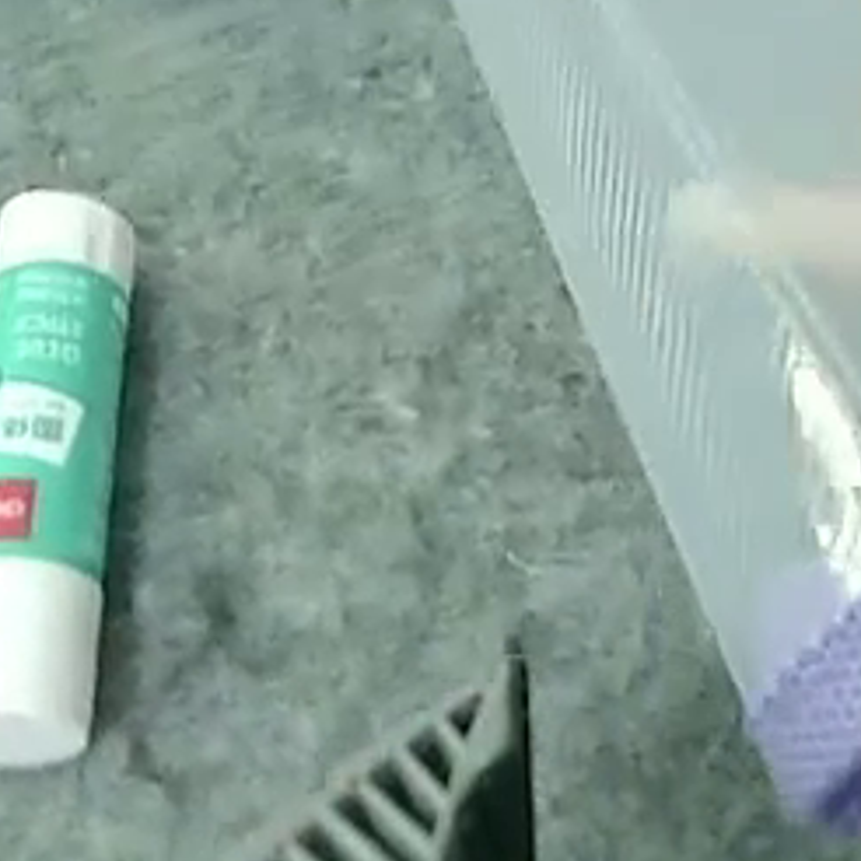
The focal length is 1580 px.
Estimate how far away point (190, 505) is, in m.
0.224
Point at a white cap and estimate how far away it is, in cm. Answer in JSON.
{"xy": [19, 617], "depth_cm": 20.0}
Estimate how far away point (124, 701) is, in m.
0.211
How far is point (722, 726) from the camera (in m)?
0.200
